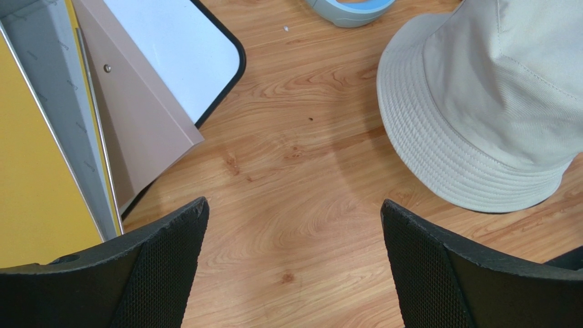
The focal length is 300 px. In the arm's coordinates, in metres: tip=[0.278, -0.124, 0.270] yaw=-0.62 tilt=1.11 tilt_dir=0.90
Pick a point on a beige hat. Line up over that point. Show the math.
Beige hat: pixel (493, 102)
Going straight down, the gripper lands at: (275, 225)
Offset right in the image ≈ 0.177 m
Offset up in the image ≈ 0.098 m
Image right, in the arm's axes = (cos(yaw), sin(yaw)) = (cos(-0.62), sin(-0.62)) = (0.814, -0.581)
Image up, in the arm's axes = (-sin(yaw), cos(yaw)) = (0.581, 0.814)
Move = offset right * image right + offset up * image up = 0.177 * (0.814, -0.581) + 0.098 * (0.581, 0.814) = (0.201, -0.023) m
Goal = tip + move = (0.278, -0.124) + (0.201, -0.023) = (0.479, -0.147) m
Length of the move = sqrt(0.201^2 + (-0.023)^2) = 0.202 m
Already lined up (within 0.02 m)? 0.202 >= 0.02, so no
